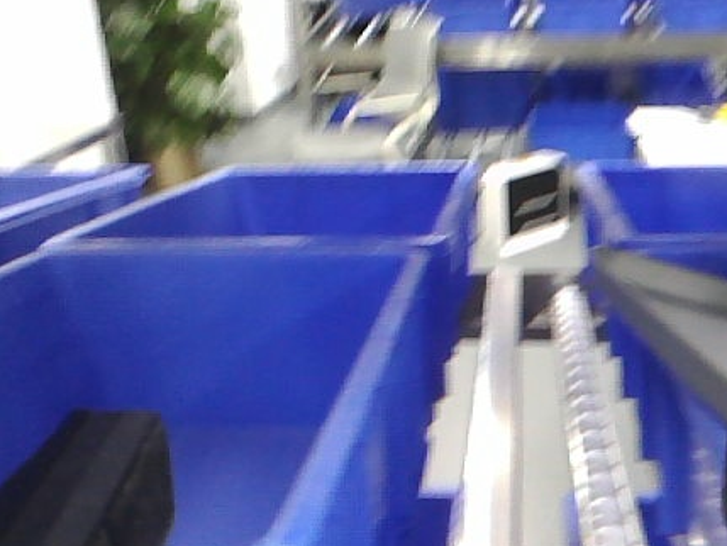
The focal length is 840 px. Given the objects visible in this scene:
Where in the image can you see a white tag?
(531, 206)

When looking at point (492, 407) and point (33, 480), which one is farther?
point (492, 407)

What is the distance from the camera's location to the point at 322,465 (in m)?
0.352

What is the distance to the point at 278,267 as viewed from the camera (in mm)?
674

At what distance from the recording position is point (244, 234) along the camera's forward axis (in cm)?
104.7

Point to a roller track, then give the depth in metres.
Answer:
[592, 412], 0.755 metres

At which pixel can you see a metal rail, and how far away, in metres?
(485,429), 0.673 metres

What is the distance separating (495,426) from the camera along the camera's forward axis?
67.5 cm

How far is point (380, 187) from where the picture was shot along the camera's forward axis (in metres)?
0.999

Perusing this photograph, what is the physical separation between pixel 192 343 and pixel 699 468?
15.90 inches

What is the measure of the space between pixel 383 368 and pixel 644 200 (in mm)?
602

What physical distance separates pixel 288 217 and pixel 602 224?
0.411 m

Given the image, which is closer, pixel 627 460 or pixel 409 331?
pixel 409 331

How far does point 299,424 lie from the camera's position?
718 mm

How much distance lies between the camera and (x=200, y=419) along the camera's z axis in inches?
28.38

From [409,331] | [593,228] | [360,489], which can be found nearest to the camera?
[360,489]

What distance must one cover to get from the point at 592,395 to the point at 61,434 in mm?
721

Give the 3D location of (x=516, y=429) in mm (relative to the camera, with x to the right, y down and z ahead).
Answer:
(123, 127, 678)

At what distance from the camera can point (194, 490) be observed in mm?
644

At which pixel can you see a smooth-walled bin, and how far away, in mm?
(229, 360), 707 mm

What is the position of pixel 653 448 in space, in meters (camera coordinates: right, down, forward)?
(0.232, 0.141, 0.666)

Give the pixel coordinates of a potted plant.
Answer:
[170, 55]
